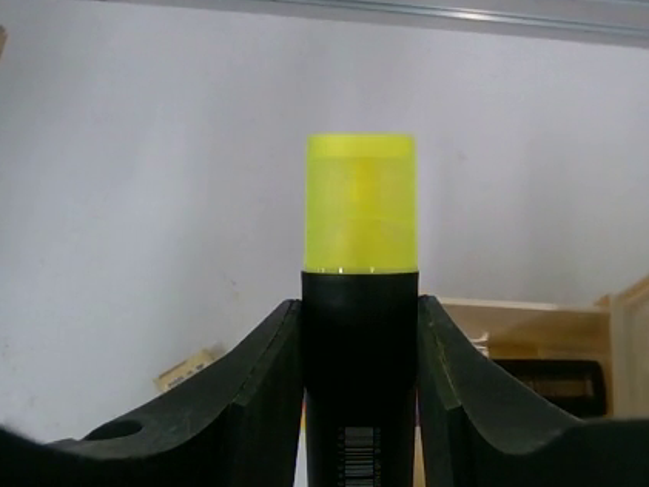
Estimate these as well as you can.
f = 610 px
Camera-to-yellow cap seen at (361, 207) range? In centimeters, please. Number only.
13.7
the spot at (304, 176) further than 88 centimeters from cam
no
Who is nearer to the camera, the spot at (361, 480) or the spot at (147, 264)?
spot at (361, 480)
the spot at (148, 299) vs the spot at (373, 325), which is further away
spot at (148, 299)
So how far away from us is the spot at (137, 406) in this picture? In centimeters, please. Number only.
34.3
